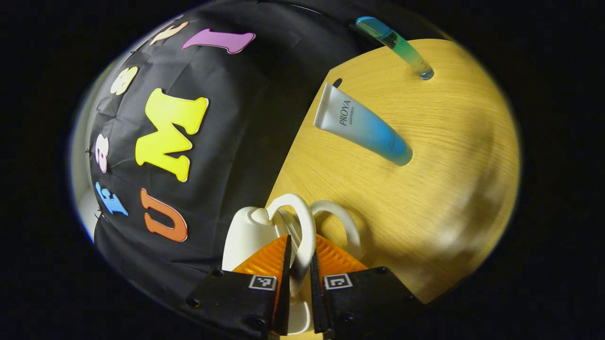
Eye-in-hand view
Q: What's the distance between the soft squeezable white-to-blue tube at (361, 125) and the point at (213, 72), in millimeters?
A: 541 mm
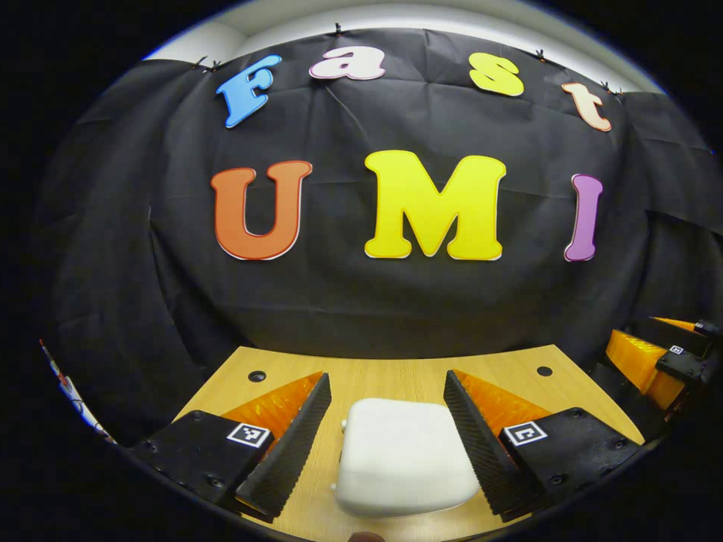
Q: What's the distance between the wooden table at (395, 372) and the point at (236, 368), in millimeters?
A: 431 mm
